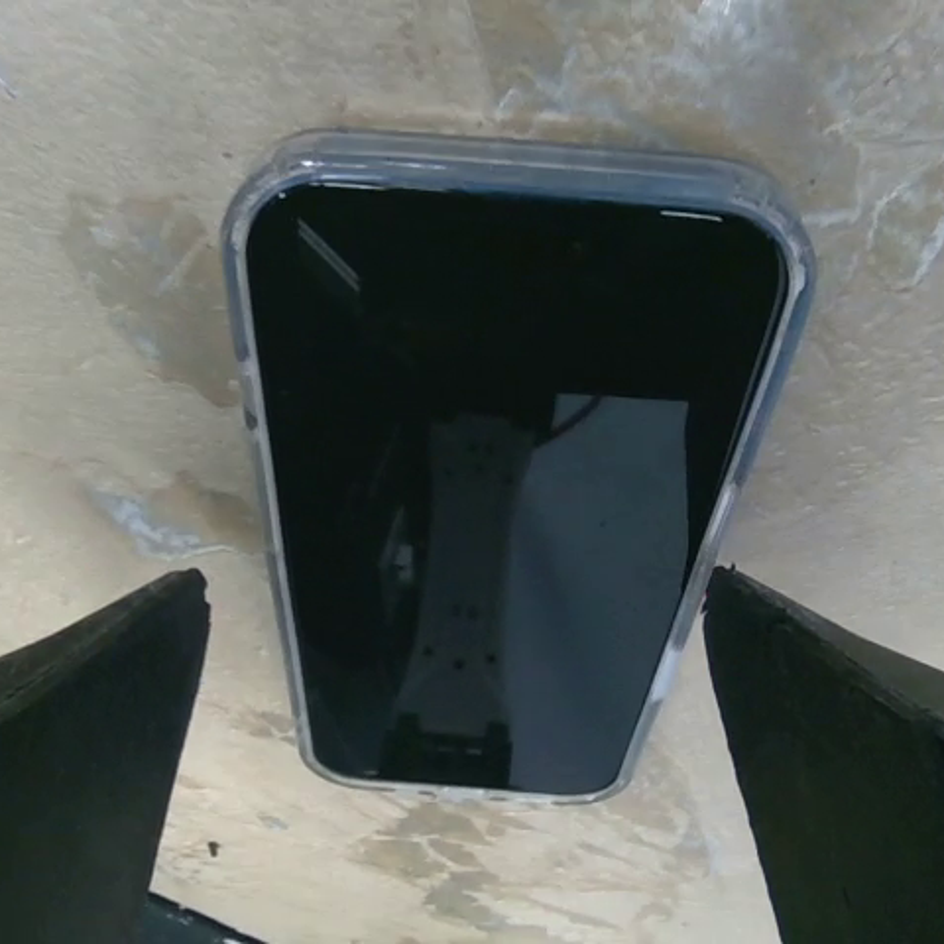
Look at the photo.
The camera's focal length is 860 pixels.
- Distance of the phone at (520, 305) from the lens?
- 11.9 centimeters
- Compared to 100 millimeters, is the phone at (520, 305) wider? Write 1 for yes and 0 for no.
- 0
